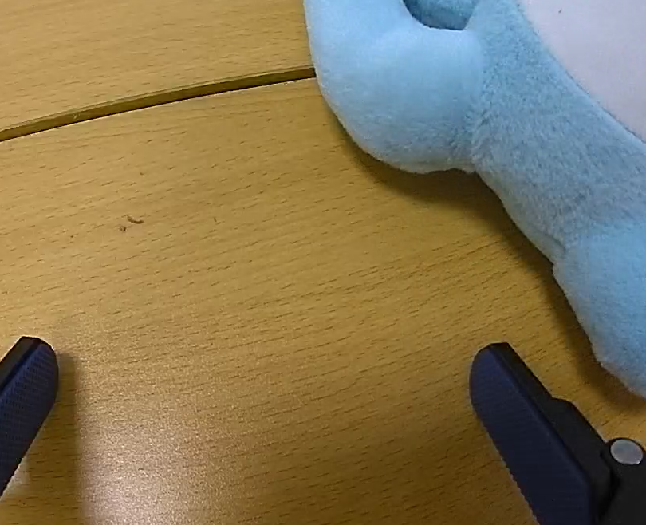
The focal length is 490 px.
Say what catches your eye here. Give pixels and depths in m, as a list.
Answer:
- blue plush (552, 95): 0.090 m

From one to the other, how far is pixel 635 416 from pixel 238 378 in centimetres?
11.4

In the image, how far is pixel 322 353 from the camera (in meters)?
0.121

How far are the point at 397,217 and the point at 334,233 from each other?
0.064ft

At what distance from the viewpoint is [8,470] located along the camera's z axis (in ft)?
0.254

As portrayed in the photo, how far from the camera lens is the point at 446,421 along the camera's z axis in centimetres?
11.5

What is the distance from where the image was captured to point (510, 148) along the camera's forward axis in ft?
0.343

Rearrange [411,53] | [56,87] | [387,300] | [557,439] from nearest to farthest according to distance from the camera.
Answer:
1. [557,439]
2. [411,53]
3. [387,300]
4. [56,87]

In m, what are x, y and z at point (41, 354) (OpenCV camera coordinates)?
(-0.063, 0.023, 0.098)

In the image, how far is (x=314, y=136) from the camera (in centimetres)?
15.3

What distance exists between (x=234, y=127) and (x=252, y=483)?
0.106 m

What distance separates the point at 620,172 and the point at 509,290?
56 mm

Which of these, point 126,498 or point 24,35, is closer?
point 126,498

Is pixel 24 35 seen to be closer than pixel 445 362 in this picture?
No

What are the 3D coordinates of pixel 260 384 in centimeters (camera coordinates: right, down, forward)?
(-1.4, 3.0, 11.6)

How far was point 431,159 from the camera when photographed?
0.392 feet

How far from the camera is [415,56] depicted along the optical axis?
0.105 metres

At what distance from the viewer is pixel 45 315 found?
116 millimetres
